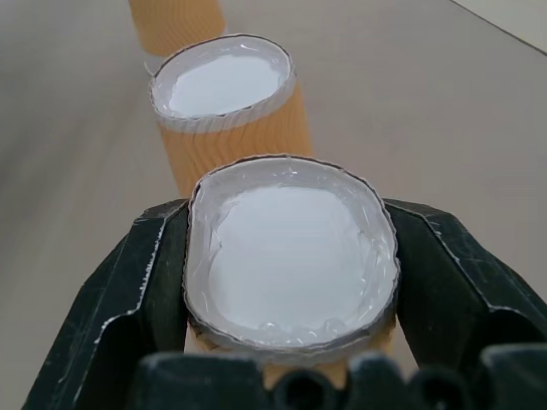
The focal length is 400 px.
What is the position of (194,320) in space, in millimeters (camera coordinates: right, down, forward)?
(-16, 23, 80)

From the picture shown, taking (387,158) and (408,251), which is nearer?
(408,251)

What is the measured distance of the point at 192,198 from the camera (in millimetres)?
100

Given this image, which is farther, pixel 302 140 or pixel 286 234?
pixel 302 140

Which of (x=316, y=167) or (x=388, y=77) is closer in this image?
(x=316, y=167)

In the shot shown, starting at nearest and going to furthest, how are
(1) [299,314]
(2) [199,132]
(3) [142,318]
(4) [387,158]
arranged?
1. (3) [142,318]
2. (1) [299,314]
3. (2) [199,132]
4. (4) [387,158]

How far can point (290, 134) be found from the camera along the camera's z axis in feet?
0.517

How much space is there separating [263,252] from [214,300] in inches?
0.62

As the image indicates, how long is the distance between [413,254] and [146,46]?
26.7cm

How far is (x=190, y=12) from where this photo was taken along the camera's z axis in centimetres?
26.4

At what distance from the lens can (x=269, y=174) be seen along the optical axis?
4.18 inches

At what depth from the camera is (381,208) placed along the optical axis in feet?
0.311

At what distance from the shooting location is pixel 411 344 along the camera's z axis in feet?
0.270

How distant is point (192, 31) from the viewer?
272 millimetres

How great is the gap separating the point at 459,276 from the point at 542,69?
24.9 centimetres

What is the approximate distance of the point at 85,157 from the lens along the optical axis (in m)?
0.243

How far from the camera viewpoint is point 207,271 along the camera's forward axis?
0.087 meters

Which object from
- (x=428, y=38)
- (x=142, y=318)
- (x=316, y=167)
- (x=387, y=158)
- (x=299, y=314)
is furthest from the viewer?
(x=428, y=38)

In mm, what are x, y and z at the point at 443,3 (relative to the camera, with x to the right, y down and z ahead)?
(137, -162, 317)

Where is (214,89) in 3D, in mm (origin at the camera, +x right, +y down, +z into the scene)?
(-22, -44, 147)

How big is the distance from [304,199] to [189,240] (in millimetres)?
30

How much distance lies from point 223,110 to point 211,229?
6.0 centimetres

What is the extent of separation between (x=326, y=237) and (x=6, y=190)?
22.6 centimetres
